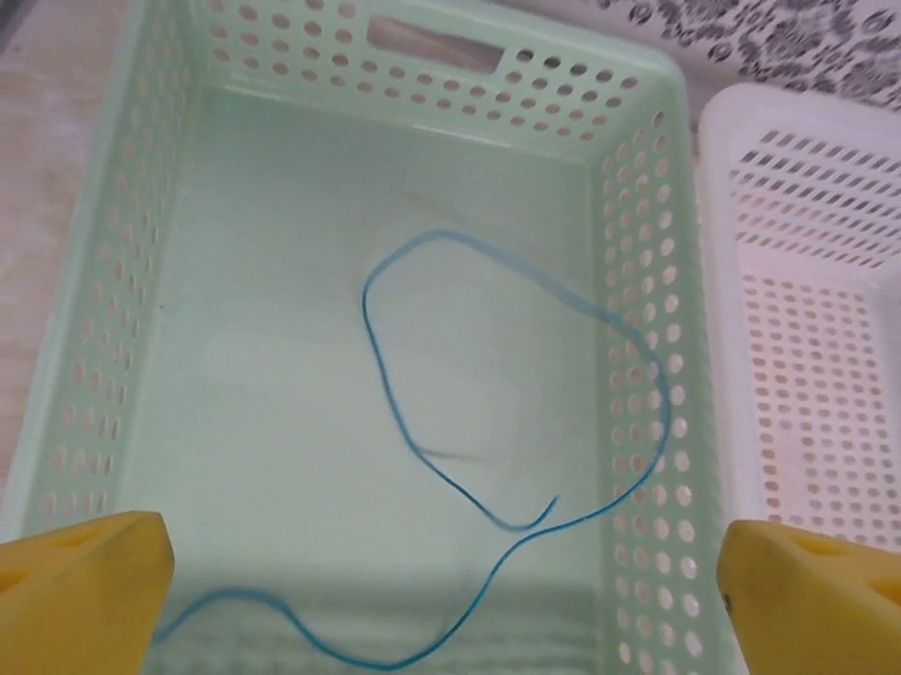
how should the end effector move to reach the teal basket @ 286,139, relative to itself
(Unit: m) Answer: Left by 0.087 meters; up by 0.039 meters; forward by 0.249 meters
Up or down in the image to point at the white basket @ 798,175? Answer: Up
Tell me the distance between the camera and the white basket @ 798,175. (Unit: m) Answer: 0.302 meters
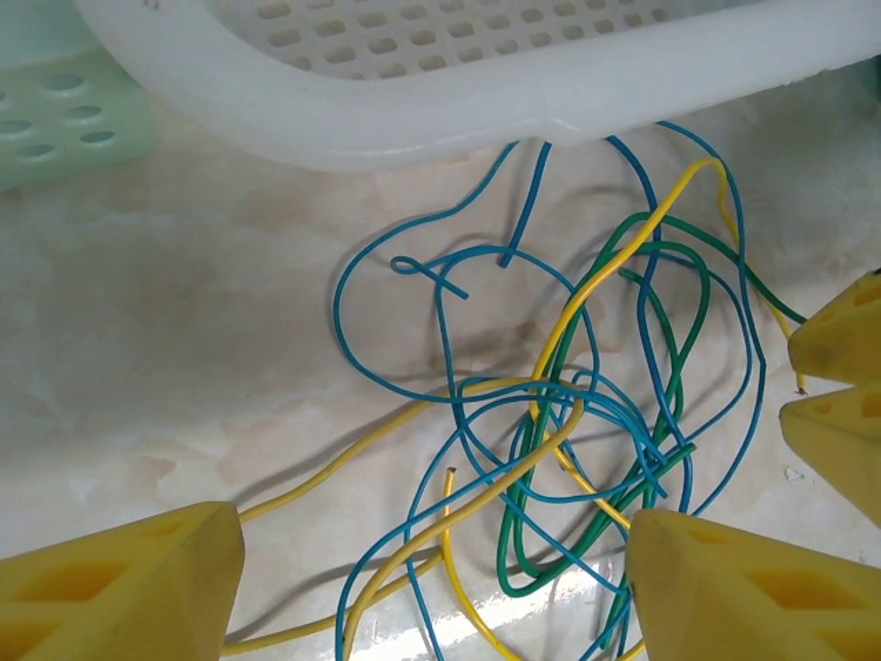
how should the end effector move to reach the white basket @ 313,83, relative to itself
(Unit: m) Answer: Left by 0.018 meters; up by 0.070 meters; forward by 0.015 meters
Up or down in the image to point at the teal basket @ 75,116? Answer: Up
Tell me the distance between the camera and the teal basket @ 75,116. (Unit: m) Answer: 0.124 meters
